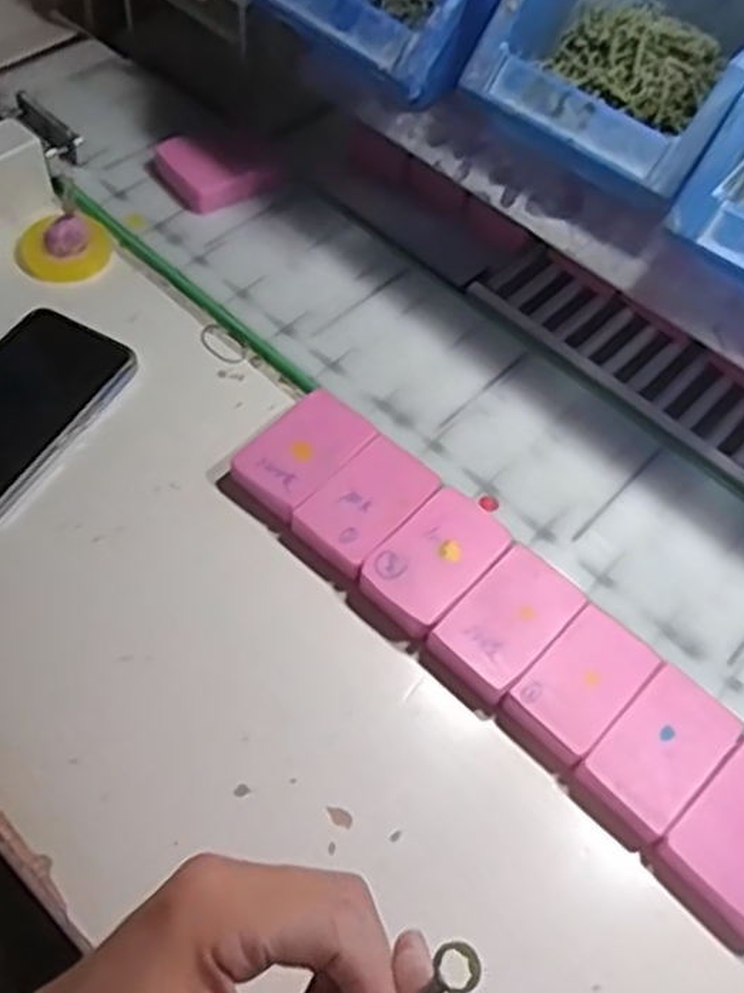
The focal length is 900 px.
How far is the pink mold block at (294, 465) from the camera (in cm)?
47.3
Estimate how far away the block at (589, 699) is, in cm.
42.1
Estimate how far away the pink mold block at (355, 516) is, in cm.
46.0
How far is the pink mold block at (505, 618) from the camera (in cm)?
43.3
